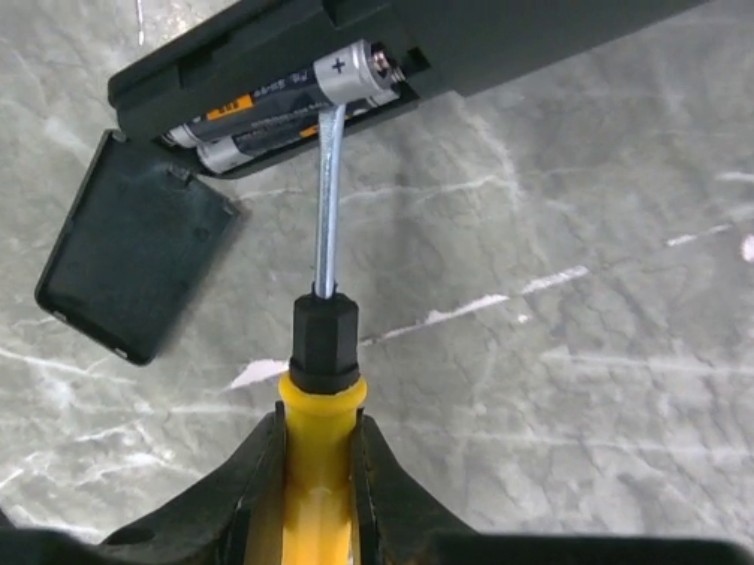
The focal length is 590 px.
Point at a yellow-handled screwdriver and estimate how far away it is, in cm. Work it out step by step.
Location: (323, 387)
Opposite edges: (286, 375), (359, 375)
Size in the image = 359 − 286 = 73 px
Real size ≈ 1.6 cm
Distance = focal length × real size / size in the image = 590 × 1.6 / 73 = 12.9 cm
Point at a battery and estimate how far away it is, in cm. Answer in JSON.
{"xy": [353, 73], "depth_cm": 9.5}
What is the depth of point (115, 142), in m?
0.152
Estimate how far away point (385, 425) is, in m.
0.186
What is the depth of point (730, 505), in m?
0.190
